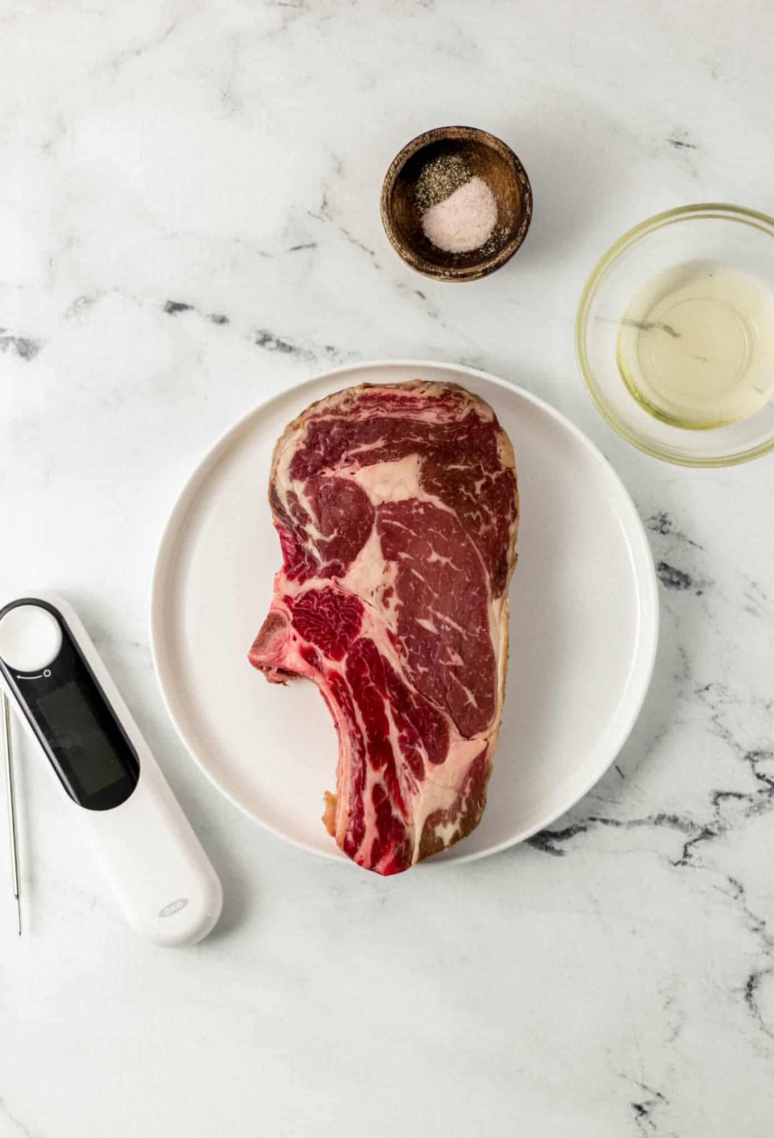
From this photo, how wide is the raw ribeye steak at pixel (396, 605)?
0.102 meters
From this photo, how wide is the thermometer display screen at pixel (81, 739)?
0.024 meters
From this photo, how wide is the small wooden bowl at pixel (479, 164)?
0.070 meters
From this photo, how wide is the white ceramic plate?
0.235 meters
